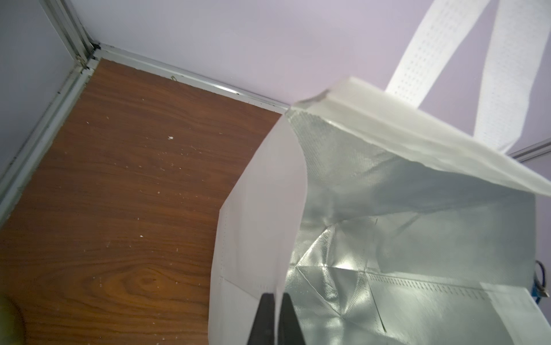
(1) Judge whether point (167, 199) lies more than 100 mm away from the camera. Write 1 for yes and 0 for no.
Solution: 1
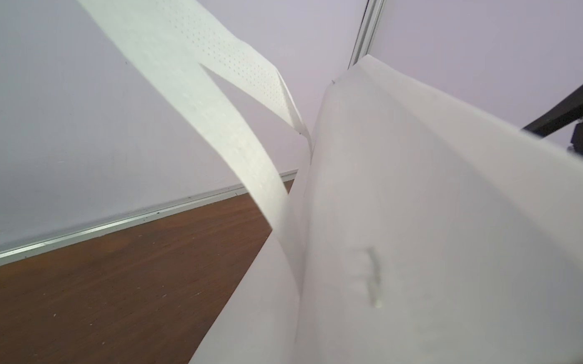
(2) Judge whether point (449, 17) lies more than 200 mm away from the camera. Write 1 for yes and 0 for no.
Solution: 1
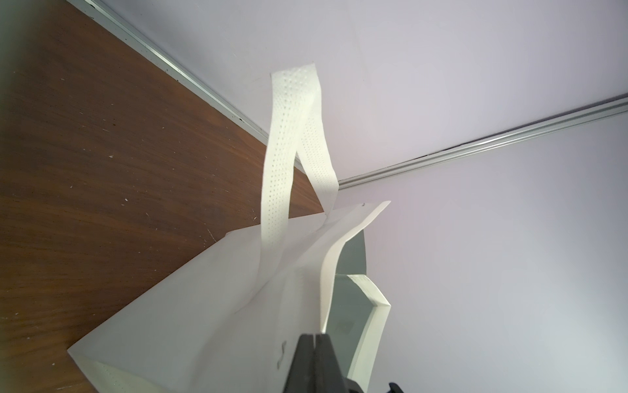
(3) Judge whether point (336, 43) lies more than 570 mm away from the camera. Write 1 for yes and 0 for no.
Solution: 0
